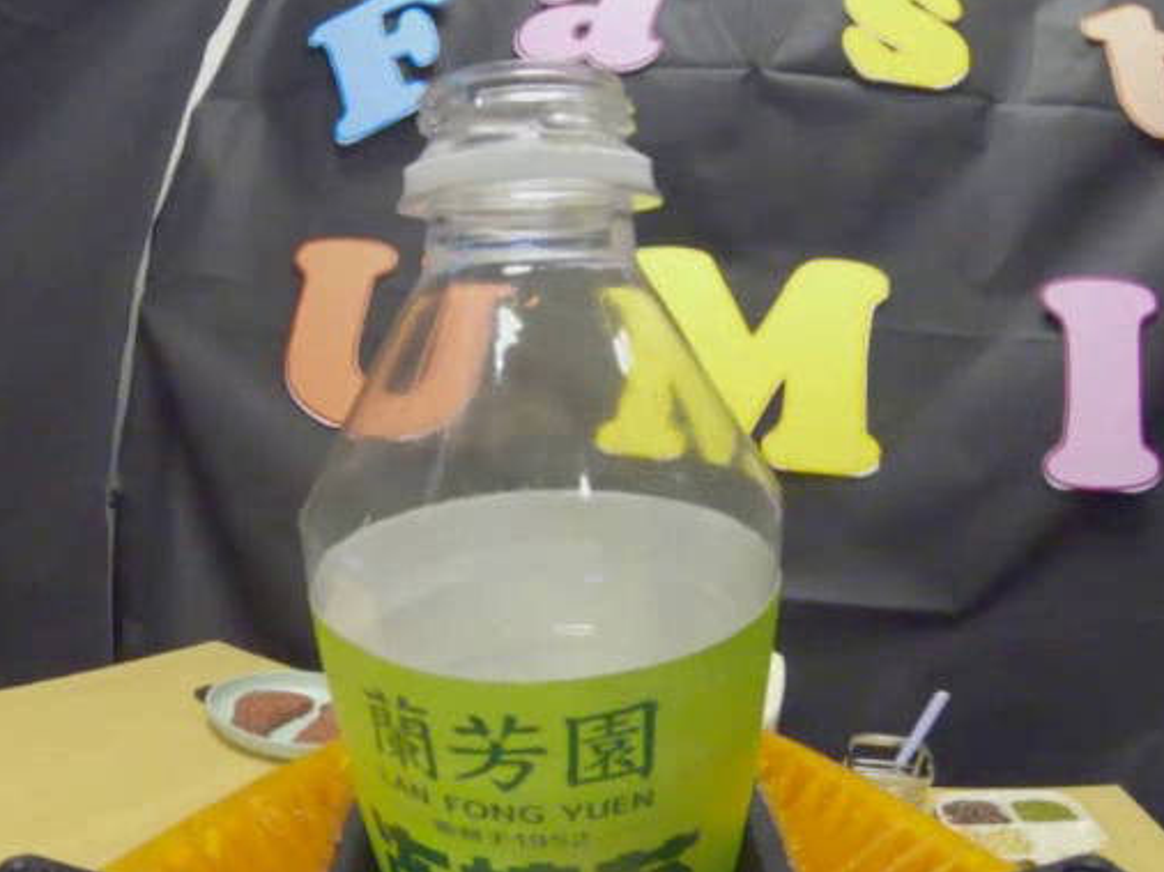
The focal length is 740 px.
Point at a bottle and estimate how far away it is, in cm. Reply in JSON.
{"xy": [541, 511], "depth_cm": 8.1}
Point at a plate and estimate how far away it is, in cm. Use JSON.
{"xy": [307, 684], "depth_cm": 76.2}
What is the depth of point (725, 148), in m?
0.857
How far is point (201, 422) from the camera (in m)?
1.002
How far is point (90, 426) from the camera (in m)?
1.008
